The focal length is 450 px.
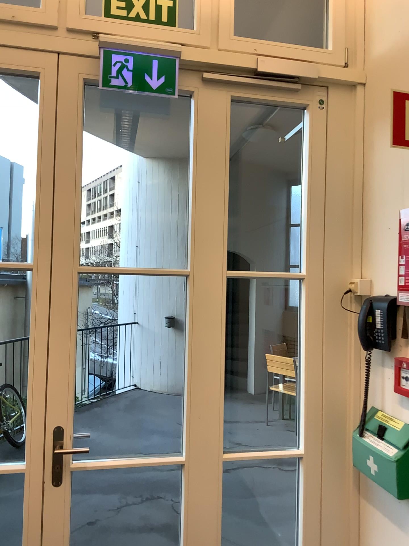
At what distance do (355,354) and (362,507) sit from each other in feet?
2.18

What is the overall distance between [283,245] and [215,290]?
133 cm

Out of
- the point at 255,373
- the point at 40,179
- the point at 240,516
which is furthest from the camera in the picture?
the point at 255,373

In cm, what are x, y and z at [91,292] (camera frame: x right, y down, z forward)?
(-95, 21, 385)

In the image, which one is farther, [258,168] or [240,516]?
[258,168]

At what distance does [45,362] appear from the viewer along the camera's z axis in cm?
179

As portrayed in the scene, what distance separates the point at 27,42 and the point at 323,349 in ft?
5.80

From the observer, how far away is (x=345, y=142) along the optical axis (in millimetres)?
2062

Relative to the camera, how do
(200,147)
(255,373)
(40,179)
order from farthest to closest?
1. (255,373)
2. (200,147)
3. (40,179)

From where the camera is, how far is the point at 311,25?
2648mm

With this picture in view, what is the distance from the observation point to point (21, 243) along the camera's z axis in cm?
441

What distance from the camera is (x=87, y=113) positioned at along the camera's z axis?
6.37ft

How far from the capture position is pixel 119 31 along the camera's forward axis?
72.8 inches

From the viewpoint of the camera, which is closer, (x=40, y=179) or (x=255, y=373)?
(x=40, y=179)

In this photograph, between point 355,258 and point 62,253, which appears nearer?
point 62,253

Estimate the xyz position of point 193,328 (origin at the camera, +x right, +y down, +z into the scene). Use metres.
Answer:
(-0.04, 0.26, 1.93)

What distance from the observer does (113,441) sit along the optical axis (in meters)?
3.94

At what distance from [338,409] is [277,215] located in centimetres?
155

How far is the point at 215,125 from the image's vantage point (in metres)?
1.94

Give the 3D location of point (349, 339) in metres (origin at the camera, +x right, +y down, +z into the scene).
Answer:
(0.65, 0.32, 2.01)

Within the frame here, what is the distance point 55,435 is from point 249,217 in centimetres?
266

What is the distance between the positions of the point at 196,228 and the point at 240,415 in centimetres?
246

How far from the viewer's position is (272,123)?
3342 mm
